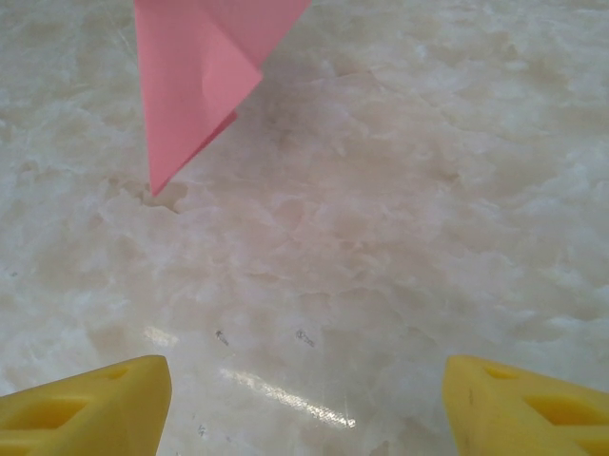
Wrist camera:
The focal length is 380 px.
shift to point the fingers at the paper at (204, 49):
Left: 5.3 centimetres; up: 7.4 centimetres
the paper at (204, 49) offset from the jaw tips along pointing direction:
14.7 centimetres
